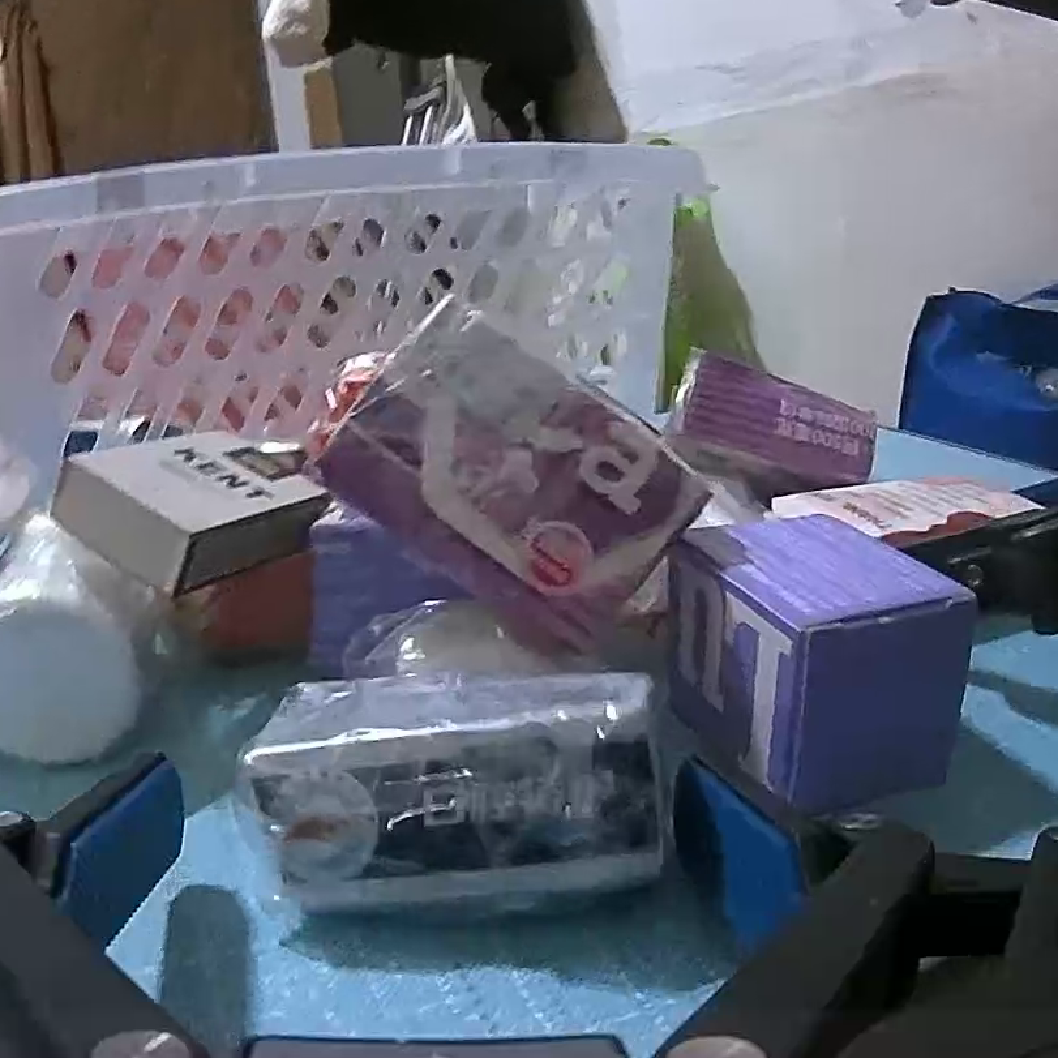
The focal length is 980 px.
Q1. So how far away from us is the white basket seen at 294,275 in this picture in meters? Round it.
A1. 0.30

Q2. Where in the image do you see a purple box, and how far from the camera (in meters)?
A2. 818,654, 0.15 metres

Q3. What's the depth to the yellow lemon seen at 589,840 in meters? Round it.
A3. Not in the image.

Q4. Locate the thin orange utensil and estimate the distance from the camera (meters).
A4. Not in the image.

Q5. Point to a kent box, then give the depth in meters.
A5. 189,510, 0.20 metres

